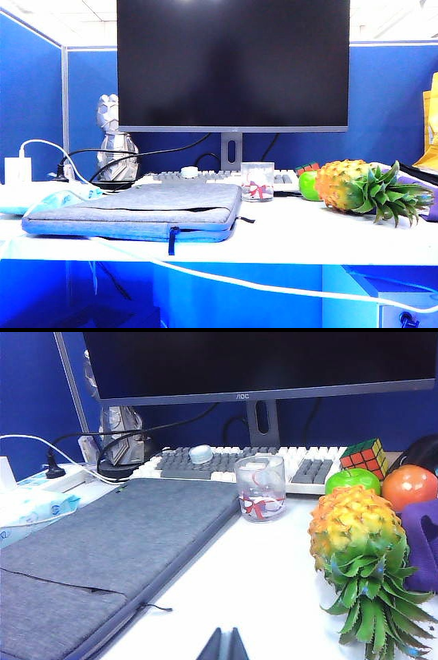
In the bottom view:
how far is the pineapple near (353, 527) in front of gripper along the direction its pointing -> 0.211 metres.
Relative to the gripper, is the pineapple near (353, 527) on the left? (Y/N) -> N.
